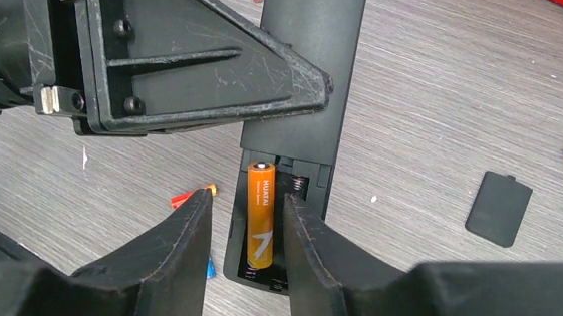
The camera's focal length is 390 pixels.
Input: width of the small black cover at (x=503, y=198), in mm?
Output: 39 millimeters
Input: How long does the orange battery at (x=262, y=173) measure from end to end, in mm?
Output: 42 millimeters
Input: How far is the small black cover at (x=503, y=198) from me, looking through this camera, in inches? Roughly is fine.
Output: 13 inches
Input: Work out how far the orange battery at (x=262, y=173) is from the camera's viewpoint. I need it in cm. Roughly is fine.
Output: 14 centimeters
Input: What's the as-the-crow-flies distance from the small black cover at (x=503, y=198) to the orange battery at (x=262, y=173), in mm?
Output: 279 millimeters
